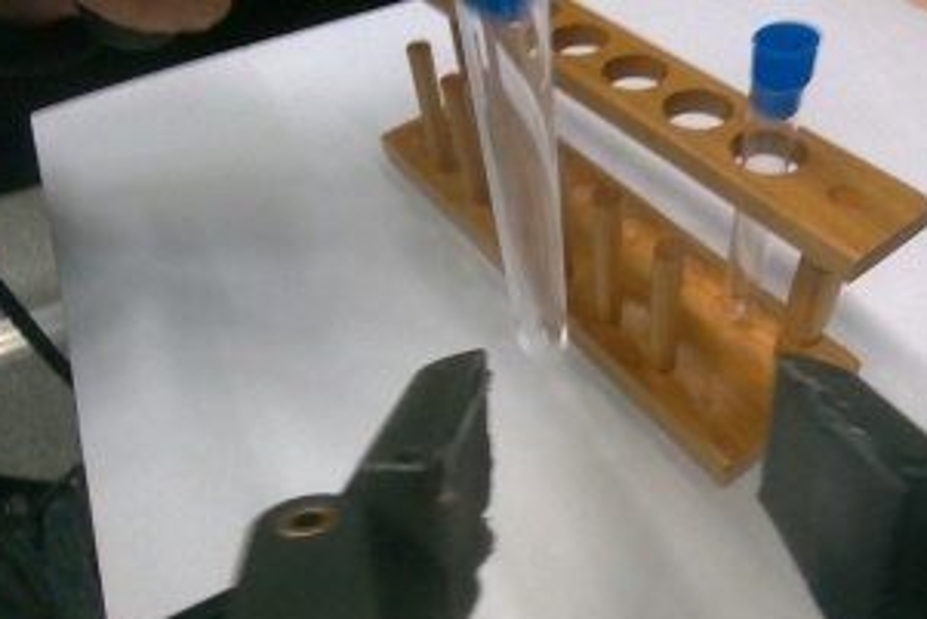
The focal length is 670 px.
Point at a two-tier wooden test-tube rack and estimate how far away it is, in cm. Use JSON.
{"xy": [688, 358], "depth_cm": 24.1}
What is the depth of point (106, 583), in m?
0.219
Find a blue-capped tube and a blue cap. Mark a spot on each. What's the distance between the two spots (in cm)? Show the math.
Blue-capped tube: pixel (528, 250), depth ≈ 14.1 cm
Blue cap: pixel (786, 38), depth ≈ 16.6 cm
Offset across the image ≈ 8.6 cm
Depth offset = 16.6 − 14.1 = 2.5 cm
Straight-line distance = √(offset across the image² + depth offset²) = √(8.6² + 2.5²) = 9.0 cm
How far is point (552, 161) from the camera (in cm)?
12.6
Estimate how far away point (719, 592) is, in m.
0.206
